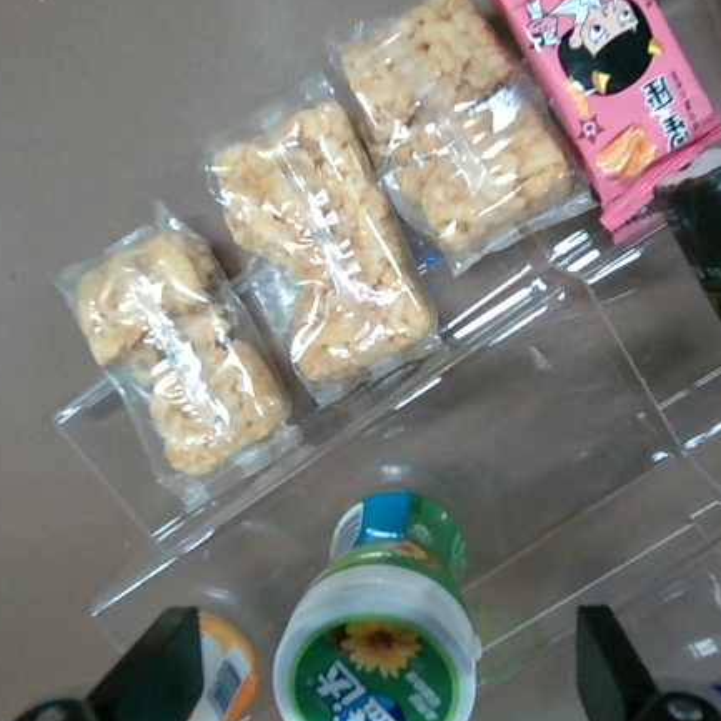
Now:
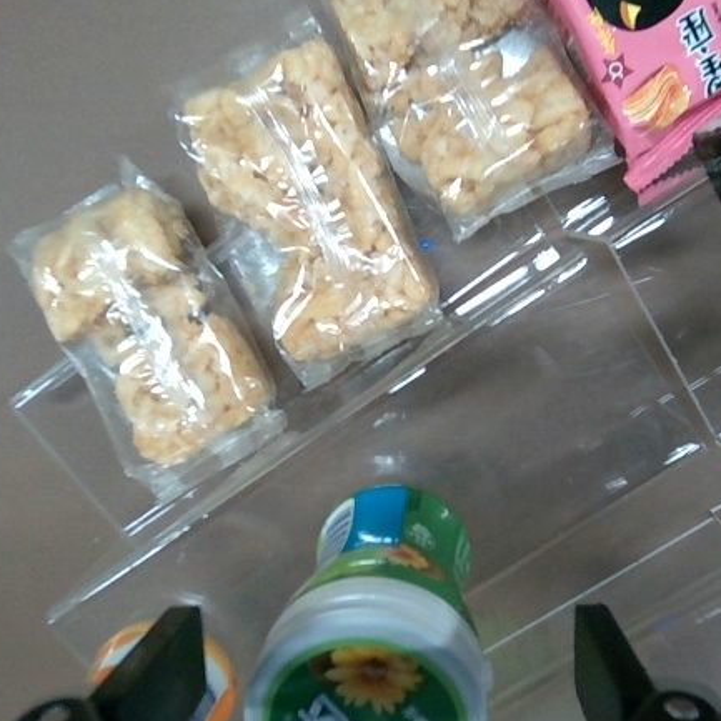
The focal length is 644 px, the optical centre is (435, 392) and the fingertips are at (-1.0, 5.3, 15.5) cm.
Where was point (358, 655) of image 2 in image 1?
[368, 628]
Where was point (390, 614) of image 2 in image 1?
[393, 594]
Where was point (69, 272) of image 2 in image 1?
[110, 304]
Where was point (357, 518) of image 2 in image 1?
[365, 519]
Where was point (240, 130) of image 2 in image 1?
[262, 179]
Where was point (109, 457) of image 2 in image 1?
[142, 468]
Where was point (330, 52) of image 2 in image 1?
[341, 112]
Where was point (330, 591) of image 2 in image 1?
[342, 578]
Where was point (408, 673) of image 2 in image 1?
[409, 643]
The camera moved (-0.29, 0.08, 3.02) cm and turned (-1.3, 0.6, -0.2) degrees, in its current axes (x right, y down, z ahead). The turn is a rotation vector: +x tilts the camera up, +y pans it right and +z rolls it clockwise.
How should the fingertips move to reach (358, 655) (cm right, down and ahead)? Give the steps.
In image 1: (368, 628)
Lens distortion: small
Corrected for the turn = (368, 628) rotated by (1.3, -0.6, 0.2) degrees = (361, 612)
Parallax in y = 612 - 655 = -43 px
Pixels from centre = 612 - 392 = 220 px
Depth = (focal length · move down - pixels from centre · move ahead) / parallax = (644 · 0.08 - 220 · 3.02) / (-43) = (51.52 - 664.4) / (-43) = -612.88 / (-43) = 14.3 cm
Right of the camera = (x - centre x) · depth / focal length = (358 - 435) · 14.3 / 644 = -1.7 cm
Down from the camera = (y - centre y) · depth / focal length = (655 - 392) · 14.3 / 644 = 5.8 cm
Offset = (right, down, depth) - fingertips = (-1.7, 5.8, 14.3) - (-1.0, 5.3, 15.5) = (-0.7, 0.5, -1.2) cm
Between the fingers? yes
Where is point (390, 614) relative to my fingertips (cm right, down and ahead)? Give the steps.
In image 1: (393, 594)
Lens distortion: small
Corrected for the turn = (393, 594) rotated by (1.3, -0.6, 0.2) degrees = (386, 578)
Parallax in y = 578 - 614 = -36 px
Pixels from centre = 578 - 392 = 186 px
Depth = (focal length · move down - pixels from centre · move ahead) / parallax = (644 · 0.08 - 186 · 3.02) / (-36) = (51.52 - 561.72) / (-36) = -510.2 / (-36) = 14.2 cm
Right of the camera = (x - centre x) · depth / focal length = (390 - 435) · 14.2 / 644 = -1.0 cm
Down from the camera = (y - centre y) · depth / focal length = (614 - 392) · 14.2 / 644 = 4.9 cm
Offset = (right, down, depth) - fingertips = (-1.0, 4.9, 14.2) - (-1.0, 5.3, 15.5) = (0.0, -0.4, -1.3) cm
Between the fingers? yes
